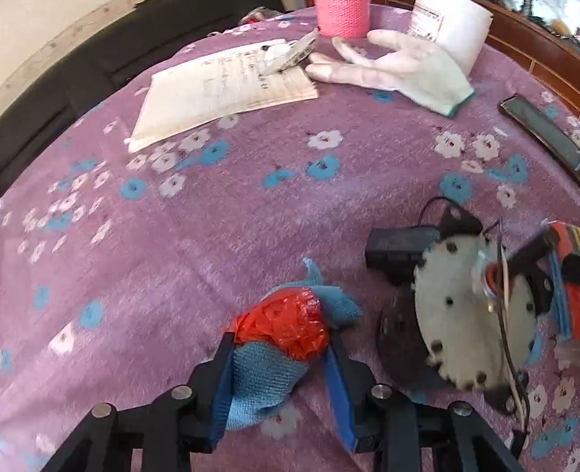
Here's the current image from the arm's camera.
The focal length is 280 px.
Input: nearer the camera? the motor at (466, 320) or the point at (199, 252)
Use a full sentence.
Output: Weighing the motor at (466, 320) against the point at (199, 252) for camera distance, the nearer is the motor at (466, 320).
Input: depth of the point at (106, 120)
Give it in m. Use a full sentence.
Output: The point at (106, 120) appears at a camera distance of 0.287 meters.
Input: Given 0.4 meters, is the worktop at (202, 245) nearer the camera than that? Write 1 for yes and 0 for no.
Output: 1
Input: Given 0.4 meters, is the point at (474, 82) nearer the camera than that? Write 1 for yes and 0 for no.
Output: 1
